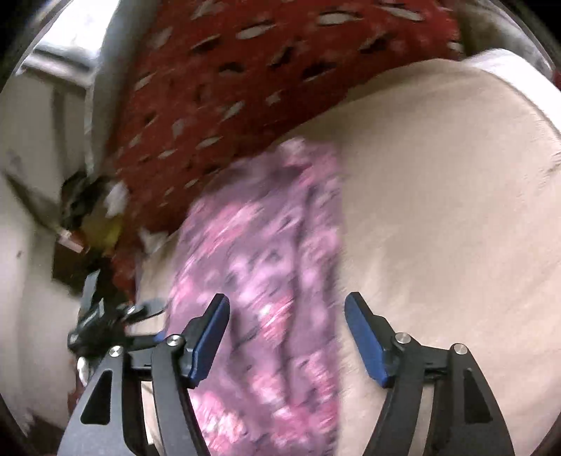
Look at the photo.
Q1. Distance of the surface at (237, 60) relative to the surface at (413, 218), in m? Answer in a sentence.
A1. A straight line from the surface at (413, 218) to the surface at (237, 60) would be 0.280 m long.

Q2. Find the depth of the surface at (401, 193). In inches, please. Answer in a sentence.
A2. The surface at (401, 193) sits 4.6 in from the camera.

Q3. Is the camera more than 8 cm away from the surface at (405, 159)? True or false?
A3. true

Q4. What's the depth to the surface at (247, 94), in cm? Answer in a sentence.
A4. Along the camera's viewing axis, the surface at (247, 94) is 25.8 cm out.

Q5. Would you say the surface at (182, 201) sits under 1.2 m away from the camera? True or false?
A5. true

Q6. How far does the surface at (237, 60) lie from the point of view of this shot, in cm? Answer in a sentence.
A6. From the viewpoint of this photo, the surface at (237, 60) is 20.8 cm away.

